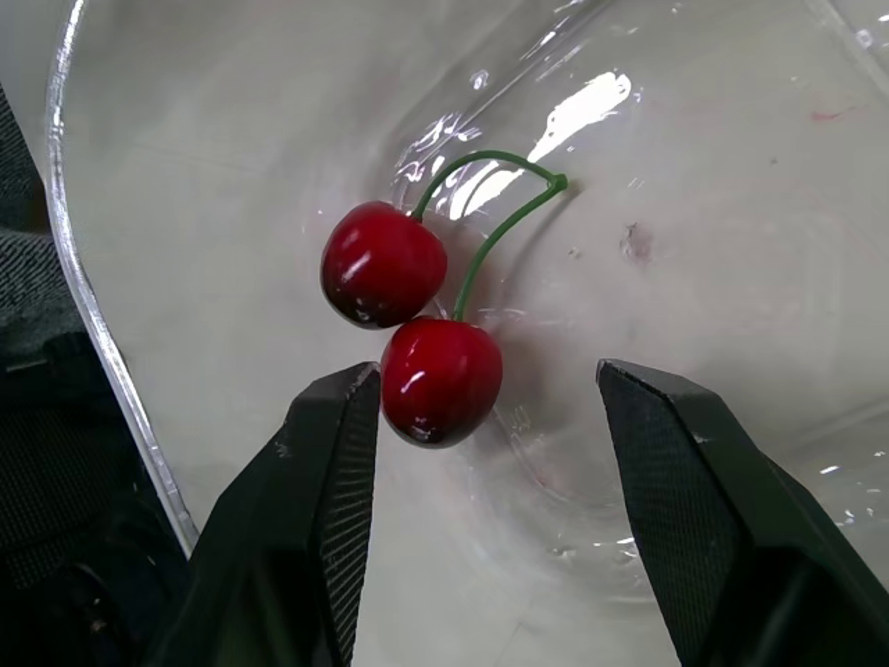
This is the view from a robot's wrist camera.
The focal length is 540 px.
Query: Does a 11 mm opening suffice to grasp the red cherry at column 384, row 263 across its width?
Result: No
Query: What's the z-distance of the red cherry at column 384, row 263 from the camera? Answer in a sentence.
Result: The red cherry at column 384, row 263 lies at roughly 116 mm from the camera.
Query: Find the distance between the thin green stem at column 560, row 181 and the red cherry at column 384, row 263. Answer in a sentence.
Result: The actual distance between the thin green stem at column 560, row 181 and the red cherry at column 384, row 263 is close to 44 mm.
